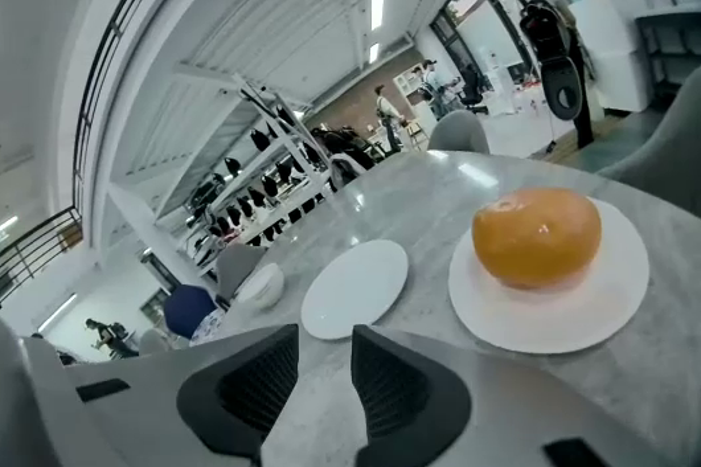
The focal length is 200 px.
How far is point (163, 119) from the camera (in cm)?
200.3
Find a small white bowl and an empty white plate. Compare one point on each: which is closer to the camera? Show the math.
Small white bowl: at (261, 285), depth ≈ 34.1 cm
Empty white plate: at (357, 287), depth ≈ 23.7 cm
Compare the depths: 23.7 < 34.1
Closer: empty white plate
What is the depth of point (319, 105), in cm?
466.6
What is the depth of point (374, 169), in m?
0.715
